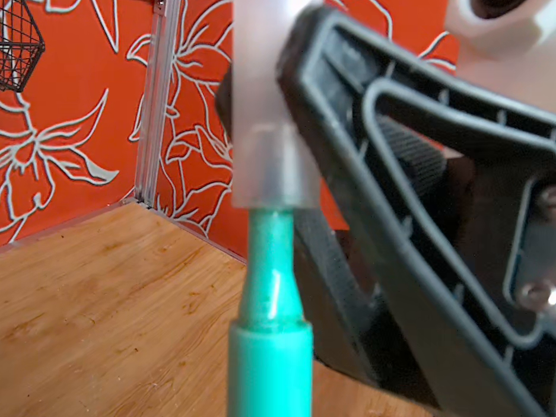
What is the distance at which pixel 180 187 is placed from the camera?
876 mm

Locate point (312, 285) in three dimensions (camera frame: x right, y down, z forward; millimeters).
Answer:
(8, 17, 91)

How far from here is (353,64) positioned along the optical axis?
66 mm

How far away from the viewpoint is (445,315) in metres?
0.070

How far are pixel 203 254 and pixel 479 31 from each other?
65.5cm

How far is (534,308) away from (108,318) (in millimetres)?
560

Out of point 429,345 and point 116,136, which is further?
point 116,136

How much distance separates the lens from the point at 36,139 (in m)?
0.625

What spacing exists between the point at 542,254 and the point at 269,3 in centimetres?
7.3

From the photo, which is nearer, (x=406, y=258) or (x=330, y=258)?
(x=406, y=258)

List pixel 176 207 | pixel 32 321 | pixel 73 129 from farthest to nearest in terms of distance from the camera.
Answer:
pixel 176 207
pixel 73 129
pixel 32 321

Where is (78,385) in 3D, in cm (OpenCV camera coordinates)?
(-23.4, 19.3, 44.1)

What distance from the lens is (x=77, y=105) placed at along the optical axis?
26.50 inches

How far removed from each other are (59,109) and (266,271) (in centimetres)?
69.6

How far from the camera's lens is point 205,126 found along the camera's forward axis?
808 millimetres

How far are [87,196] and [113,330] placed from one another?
0.332 m

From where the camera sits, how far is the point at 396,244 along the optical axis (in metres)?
0.066

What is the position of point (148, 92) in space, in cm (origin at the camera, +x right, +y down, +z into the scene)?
(-26.6, -21.9, 81.2)

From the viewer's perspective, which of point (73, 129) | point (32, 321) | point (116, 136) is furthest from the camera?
point (116, 136)

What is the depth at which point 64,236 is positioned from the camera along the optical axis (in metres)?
0.667

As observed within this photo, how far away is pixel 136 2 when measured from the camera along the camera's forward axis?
0.711m

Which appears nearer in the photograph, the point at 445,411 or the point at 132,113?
the point at 445,411

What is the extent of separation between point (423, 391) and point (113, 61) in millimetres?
753
